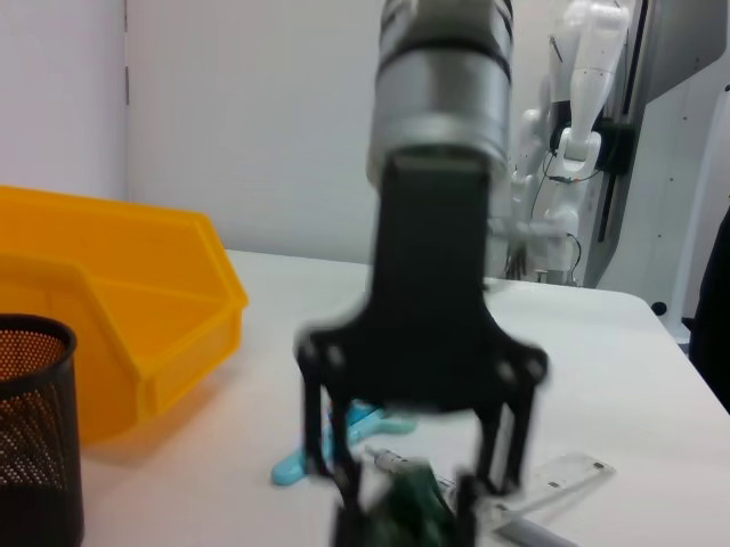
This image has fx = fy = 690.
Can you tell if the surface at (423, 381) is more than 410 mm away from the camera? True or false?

false

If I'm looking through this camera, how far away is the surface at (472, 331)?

243 mm

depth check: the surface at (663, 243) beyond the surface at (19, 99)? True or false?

true

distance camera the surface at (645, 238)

1980 mm

